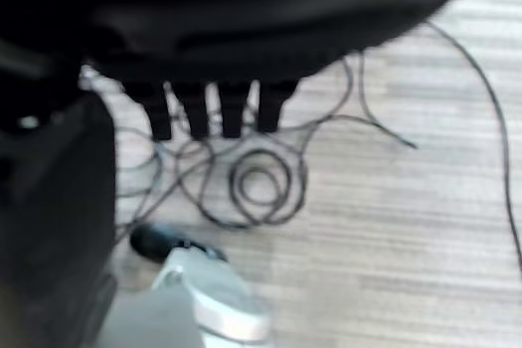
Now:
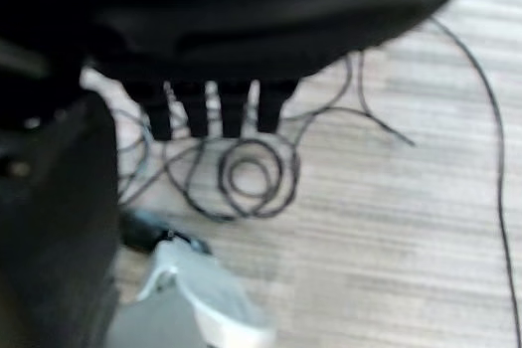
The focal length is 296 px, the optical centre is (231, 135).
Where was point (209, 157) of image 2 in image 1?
[220, 169]
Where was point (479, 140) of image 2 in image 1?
[483, 138]
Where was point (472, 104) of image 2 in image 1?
[473, 104]
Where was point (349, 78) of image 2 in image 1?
[350, 85]
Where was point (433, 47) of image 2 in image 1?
[431, 50]
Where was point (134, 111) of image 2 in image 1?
[148, 130]
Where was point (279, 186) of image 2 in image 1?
[289, 193]
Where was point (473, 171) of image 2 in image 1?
[479, 169]
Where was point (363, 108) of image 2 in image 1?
[365, 115]
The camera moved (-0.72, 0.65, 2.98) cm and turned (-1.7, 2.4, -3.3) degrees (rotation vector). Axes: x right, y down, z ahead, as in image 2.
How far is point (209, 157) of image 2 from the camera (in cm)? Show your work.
Match in image 1: (220, 169)
Lens distortion: small
Without the rotation = (220, 169) rotated by (1.7, -2.4, 3.3) degrees = (206, 159)
Shift in x = 206 - 209 = -3 px, too small to triangulate
Estimated depth ~ 53.9 cm
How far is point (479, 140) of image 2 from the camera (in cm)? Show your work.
Match in image 1: (483, 138)
Lens distortion: small
Without the rotation = (483, 138) rotated by (1.7, -2.4, 3.3) degrees = (462, 143)
Shift in x = 462 - 479 = -17 px
Pixels from centre = 462 - 231 = 231 px
Depth = (focal length * move right - pixels from centre * move ahead) / shift = (296 * (-0.72) - 231 * 2.98) / (-17) = (-213.12 - 688.38) / (-17) = -901.5 / (-17) = 53.0 cm
